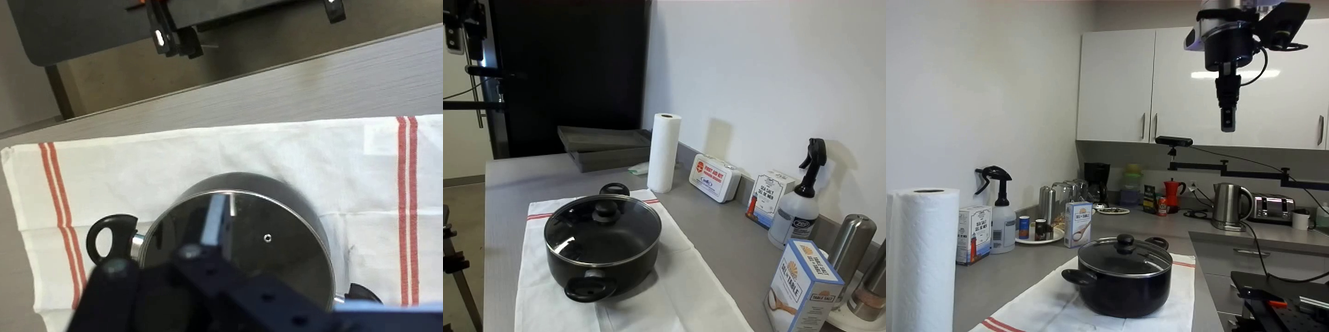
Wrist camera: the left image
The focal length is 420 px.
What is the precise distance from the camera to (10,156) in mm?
694

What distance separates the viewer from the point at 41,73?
1496mm

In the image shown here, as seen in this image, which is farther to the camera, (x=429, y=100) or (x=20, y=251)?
(x=20, y=251)

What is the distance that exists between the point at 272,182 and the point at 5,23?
3.847ft

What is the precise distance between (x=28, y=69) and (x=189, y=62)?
51.2 cm

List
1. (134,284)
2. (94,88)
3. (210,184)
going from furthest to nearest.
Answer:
(94,88)
(210,184)
(134,284)

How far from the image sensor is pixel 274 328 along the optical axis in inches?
3.22

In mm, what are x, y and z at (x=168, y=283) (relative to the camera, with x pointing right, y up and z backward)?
(-13, -31, -113)

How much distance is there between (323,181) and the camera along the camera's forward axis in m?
0.577

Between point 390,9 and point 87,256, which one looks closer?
point 87,256

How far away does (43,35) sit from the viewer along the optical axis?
58.9cm

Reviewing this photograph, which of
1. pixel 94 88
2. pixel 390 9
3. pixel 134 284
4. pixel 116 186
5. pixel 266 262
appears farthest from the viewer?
pixel 94 88

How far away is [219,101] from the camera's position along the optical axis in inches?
23.02

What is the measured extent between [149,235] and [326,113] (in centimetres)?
28.0

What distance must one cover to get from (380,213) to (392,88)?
6.77 inches

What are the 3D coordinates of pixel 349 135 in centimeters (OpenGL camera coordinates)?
(17.0, 4.1, -54.9)

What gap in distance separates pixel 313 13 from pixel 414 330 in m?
1.412

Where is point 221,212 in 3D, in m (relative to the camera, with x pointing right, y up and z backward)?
(0.000, -0.015, -0.143)

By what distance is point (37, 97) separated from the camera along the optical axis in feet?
4.748

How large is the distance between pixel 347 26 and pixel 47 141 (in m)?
1.049

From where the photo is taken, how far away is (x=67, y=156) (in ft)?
2.203

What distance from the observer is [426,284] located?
1.881 feet

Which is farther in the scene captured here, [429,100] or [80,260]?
[80,260]
